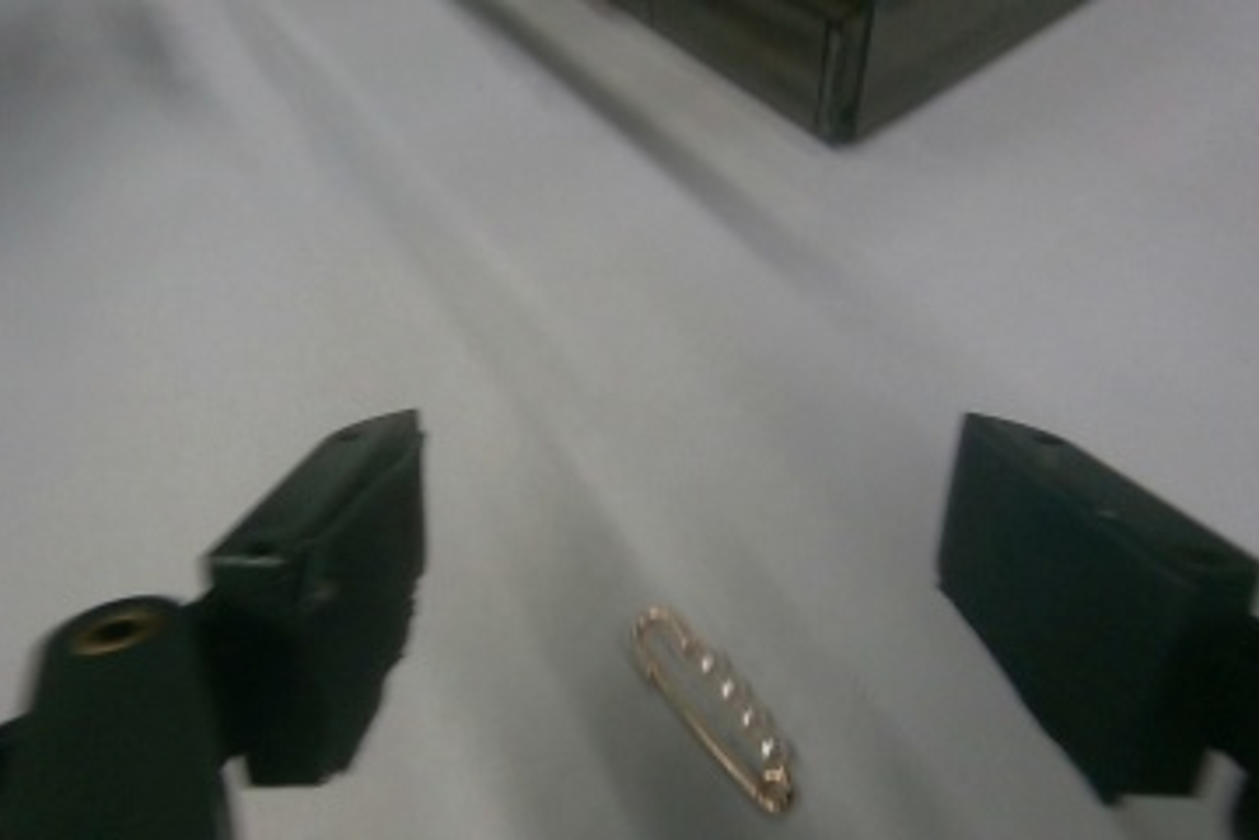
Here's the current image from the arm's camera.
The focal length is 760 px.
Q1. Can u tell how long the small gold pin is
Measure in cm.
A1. 3.9 cm

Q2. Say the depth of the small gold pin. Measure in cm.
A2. 13.1 cm

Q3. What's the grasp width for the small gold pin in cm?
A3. 1.2 cm

